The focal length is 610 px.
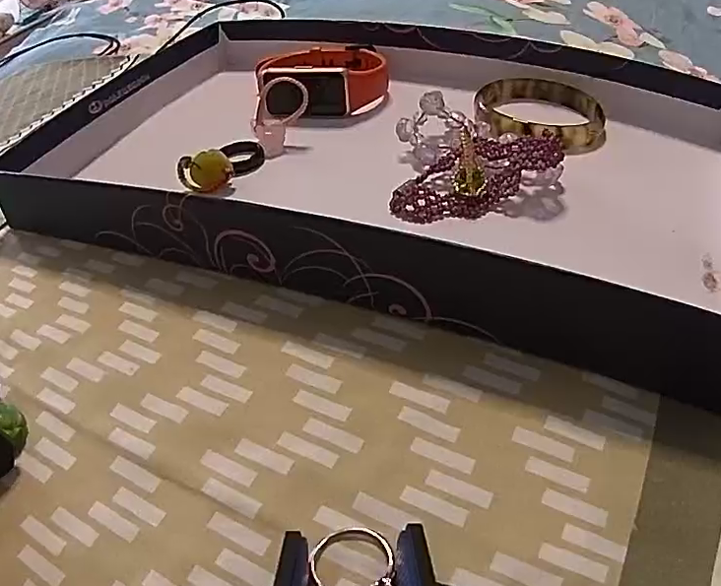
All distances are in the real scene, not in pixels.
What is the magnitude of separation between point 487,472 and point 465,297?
0.047 meters

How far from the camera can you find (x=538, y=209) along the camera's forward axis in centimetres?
21.6

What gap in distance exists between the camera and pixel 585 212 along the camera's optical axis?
214 millimetres

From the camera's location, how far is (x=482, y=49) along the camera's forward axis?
0.294 m

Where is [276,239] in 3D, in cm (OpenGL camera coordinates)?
(-2.5, 1.6, -17.7)

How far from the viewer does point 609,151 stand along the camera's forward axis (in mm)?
250

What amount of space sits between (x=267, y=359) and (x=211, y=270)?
4.9 cm

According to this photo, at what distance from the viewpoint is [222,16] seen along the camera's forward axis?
881mm

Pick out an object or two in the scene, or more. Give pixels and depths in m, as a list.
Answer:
- small stone (353,569): 0.120 m

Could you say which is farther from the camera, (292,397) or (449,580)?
(292,397)

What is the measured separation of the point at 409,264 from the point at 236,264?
62 mm

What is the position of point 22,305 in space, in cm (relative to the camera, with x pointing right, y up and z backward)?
(-12.5, 0.0, -20.1)

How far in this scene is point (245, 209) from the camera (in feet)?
0.572

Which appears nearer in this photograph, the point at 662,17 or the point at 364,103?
the point at 364,103

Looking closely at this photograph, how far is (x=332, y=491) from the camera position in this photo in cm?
13.6

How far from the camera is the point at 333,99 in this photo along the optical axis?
274 millimetres

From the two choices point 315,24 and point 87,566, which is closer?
point 87,566

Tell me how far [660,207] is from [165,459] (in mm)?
198
